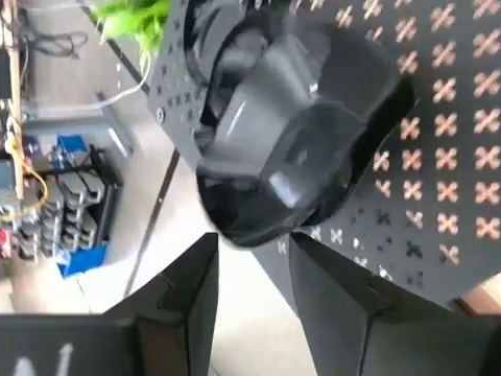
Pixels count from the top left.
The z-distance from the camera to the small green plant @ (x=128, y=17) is 25.9cm.
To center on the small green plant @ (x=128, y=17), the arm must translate left.
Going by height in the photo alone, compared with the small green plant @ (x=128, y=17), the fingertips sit lower.
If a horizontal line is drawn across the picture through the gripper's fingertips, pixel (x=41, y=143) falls above it.
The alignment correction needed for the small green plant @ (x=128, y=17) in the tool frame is 8.5cm to the left and 9.3cm up.
